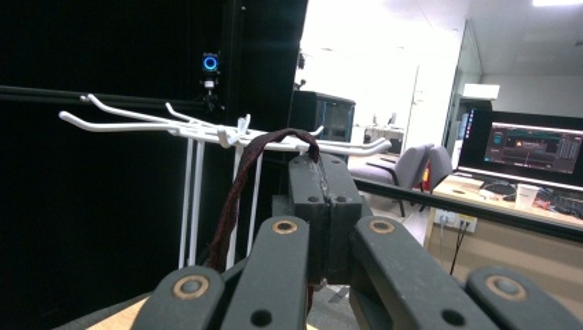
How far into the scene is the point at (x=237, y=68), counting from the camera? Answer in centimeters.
~141.4 centimeters
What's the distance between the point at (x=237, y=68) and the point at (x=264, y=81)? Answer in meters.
~0.148 meters
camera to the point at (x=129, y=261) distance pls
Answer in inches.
~53.4 inches
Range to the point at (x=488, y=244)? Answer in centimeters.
~133.6 centimeters
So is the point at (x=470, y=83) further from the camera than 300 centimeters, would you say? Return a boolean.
true
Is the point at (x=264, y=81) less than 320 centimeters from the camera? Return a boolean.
true
